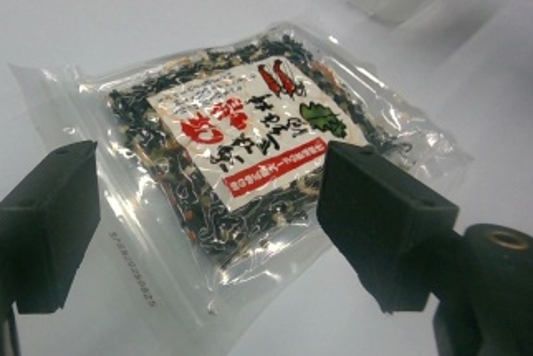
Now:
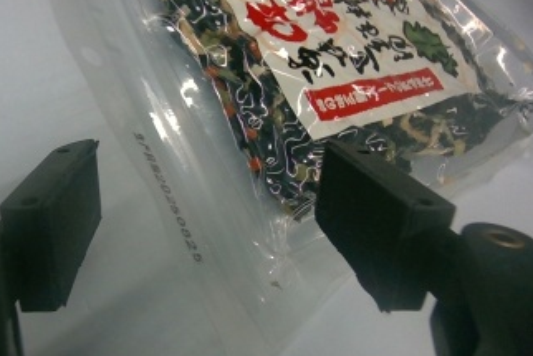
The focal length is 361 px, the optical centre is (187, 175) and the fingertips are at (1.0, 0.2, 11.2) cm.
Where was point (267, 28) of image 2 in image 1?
[194, 138]
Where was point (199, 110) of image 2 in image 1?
[152, 206]
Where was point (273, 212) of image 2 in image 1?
[206, 266]
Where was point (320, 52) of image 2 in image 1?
[233, 146]
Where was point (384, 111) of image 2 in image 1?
[283, 179]
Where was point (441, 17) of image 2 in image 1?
[334, 90]
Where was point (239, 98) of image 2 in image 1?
[178, 193]
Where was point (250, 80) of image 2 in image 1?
[184, 178]
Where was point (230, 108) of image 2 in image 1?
[173, 200]
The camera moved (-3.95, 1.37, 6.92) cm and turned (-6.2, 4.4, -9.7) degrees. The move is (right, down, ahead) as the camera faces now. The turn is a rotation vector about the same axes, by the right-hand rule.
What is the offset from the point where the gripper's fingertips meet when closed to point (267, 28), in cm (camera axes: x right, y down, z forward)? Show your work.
Same point in image 1: (194, 138)
Lens distortion: small
Without the rotation = (194, 138) rotated by (6.2, -4.4, 9.7) degrees = (176, 97)
Parallax in x = 176 − 267 = -91 px
Pixels from centre = 176 − 187 = -11 px
Depth = (focal length × move right − pixels from centre × move ahead) / parallax = (361 × (-3.95) − (-11) × 6.92) / (-91) = (-1425.95 − (-76.12)) / (-91) = -1349.83 / (-91) = 14.8 cm
Right of the camera = (x − centre x) × depth / focal length = (267 − 187) × 14.8 / 361 = 3.3 cm
Down from the camera = (y − centre y) × depth / focal length = (28 − 175) × 14.8 / 361 = -6.0 cm
From the fingertips = (right, down, depth) − fingertips = (3.3, -6.0, 14.8) − (1.0, 0.2, 11.2) = (2.3, -6.2, 3.6) cm
Between the fingers? no
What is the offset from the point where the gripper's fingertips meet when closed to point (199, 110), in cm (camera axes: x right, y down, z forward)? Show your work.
Same point in image 1: (152, 206)
Lens distortion: small
Without the rotation = (152, 206) rotated by (6.2, -4.4, 9.7) degrees = (123, 158)
Parallax in x = 123 − 199 = -76 px
Pixels from centre = 123 − 187 = -64 px
Depth = (focal length × move right − pixels from centre × move ahead) / parallax = (361 × (-3.95) − (-64) × 6.92) / (-76) = (-1425.95 − (-442.88)) / (-76) = -983.07 / (-76) = 12.9 cm
Right of the camera = (x − centre x) × depth / focal length = (199 − 187) × 12.9 / 361 = 0.4 cm
Down from the camera = (y − centre y) × depth / focal length = (110 − 175) × 12.9 / 361 = -2.3 cm
From the fingertips = (right, down, depth) − fingertips = (0.4, -2.3, 12.9) − (1.0, 0.2, 11.2) = (-0.6, -2.5, 1.7) cm
Between the fingers? no
